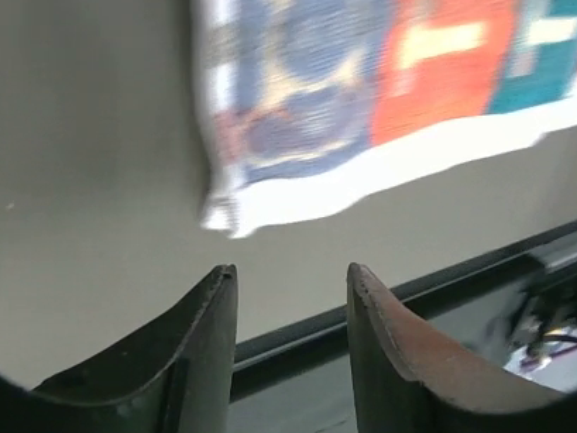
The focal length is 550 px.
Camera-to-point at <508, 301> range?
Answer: 403 mm
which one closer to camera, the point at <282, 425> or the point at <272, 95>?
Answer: the point at <272, 95>
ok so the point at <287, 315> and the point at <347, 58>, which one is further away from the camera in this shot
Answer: the point at <287, 315>
